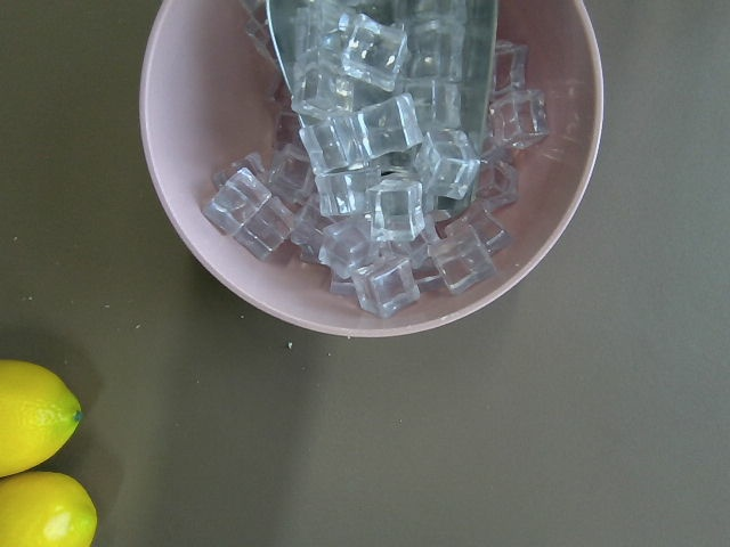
So how much further back is the surface at <137, 401> than the surface at <216, 211>, then?
=> Close to 8.1 cm.
So how much further back is the surface at <438, 523> than the surface at <367, 299>, then?
=> Close to 8.1 cm.
What's the distance to the surface at <53, 524> from the camera position?
=> I'd say 30.3 cm.
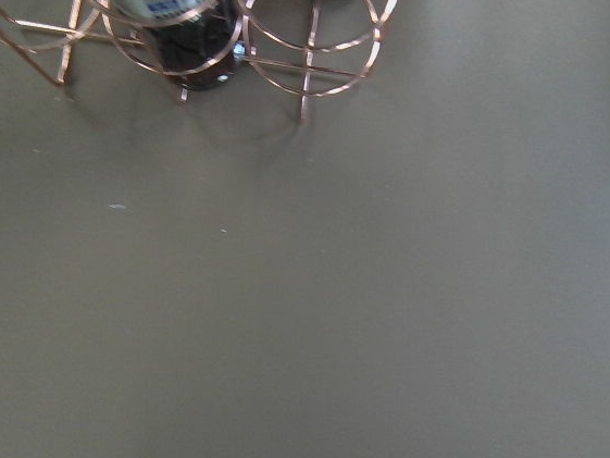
So how much further back is the surface at <325, 52> than the surface at <202, 51>, then?
=> Close to 5.9 cm.
What's the distance to the surface at <318, 330> from the camera position?
=> I'd say 36.9 cm.
